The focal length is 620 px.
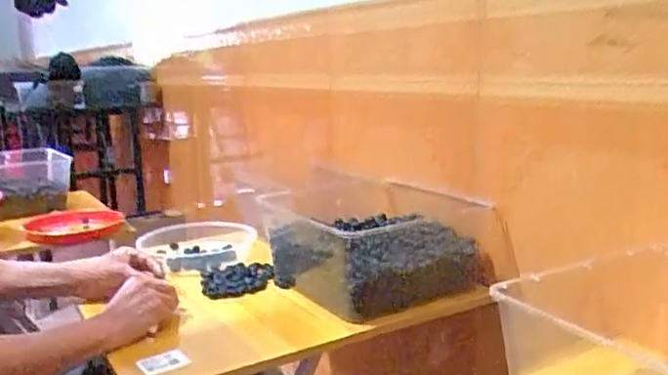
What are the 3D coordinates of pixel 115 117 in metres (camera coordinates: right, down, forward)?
(-0.820, -0.262, 2.346)

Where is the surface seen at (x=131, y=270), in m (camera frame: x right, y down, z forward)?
(-0.331, 0.135, 1.019)

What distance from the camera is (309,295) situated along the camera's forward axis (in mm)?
1025

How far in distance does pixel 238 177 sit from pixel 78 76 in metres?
0.70

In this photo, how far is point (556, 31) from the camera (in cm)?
95.2

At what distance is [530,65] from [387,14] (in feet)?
0.82

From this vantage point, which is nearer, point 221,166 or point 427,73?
point 427,73

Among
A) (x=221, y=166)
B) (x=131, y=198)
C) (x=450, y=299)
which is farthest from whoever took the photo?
(x=221, y=166)

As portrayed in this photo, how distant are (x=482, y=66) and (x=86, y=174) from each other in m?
1.85

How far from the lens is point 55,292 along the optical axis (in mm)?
994

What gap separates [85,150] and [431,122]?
65.67 inches

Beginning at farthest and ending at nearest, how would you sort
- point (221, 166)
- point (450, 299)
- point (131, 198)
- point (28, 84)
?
point (221, 166), point (131, 198), point (28, 84), point (450, 299)

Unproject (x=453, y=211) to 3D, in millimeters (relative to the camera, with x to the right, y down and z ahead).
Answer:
(199, 40, 1040)

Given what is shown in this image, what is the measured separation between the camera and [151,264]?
104.5cm

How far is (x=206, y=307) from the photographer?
1009 millimetres

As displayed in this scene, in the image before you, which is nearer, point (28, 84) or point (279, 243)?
point (279, 243)

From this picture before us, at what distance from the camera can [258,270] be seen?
112.5 centimetres

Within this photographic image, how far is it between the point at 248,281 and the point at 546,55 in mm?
612

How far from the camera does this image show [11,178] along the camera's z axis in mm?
1709

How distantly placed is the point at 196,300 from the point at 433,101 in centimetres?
53.7

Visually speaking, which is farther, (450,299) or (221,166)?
(221,166)

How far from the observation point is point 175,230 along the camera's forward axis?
1.34m

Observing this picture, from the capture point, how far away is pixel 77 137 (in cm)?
241.2
